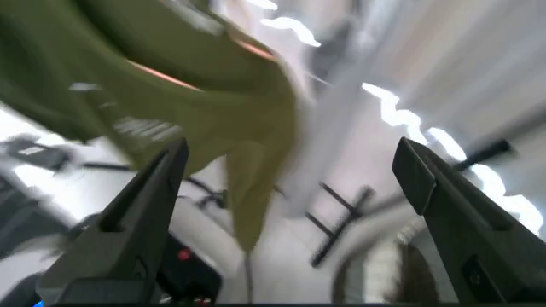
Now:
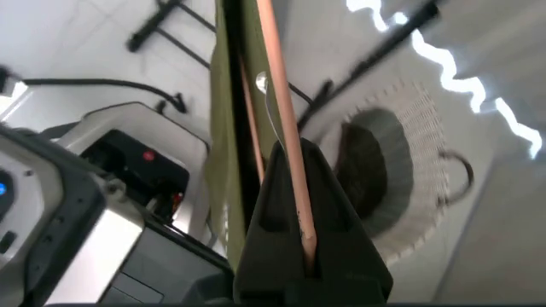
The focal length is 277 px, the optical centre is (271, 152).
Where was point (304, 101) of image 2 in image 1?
[342, 206]
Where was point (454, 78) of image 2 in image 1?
[505, 195]
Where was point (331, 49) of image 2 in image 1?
[371, 158]
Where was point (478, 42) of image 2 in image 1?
[524, 162]
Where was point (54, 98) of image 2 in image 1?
[103, 183]
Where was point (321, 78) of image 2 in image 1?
[362, 183]
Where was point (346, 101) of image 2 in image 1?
[388, 210]
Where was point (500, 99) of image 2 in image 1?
out of view
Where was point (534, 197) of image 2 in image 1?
out of view
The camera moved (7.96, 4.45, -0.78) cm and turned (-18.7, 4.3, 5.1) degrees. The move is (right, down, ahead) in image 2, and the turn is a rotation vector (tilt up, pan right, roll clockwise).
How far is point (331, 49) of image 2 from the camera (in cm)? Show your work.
In image 1: (371, 158)
Lens distortion: small
Corrected for the turn = (371, 158) rotated by (18.7, -4.3, -5.1) degrees = (349, 57)
Parallax in x = 349 − 331 = 18 px
Pixels from centre = 349 − 271 = 78 px
Depth = (focal length × move right − pixels from centre × move ahead) ÷ parallax = (277 × 7.96 − 78 × (-0.78)) ÷ 18 = (2204.92 − (-60.84)) ÷ 18 = 2265.76 ÷ 18 = 125.9 cm
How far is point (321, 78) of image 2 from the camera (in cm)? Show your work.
In image 1: (362, 183)
Lens distortion: small
Corrected for the turn = (362, 183) rotated by (18.7, -4.3, -5.1) degrees = (339, 85)
Parallax in x = 339 − 321 = 18 px
Pixels from centre = 339 − 271 = 68 px
Depth = (focal length × move right − pixels from centre × move ahead) ÷ parallax = (277 × 7.96 − 68 × (-0.78)) ÷ 18 = (2204.92 − (-53.04)) ÷ 18 = 2257.96 ÷ 18 = 125.4 cm
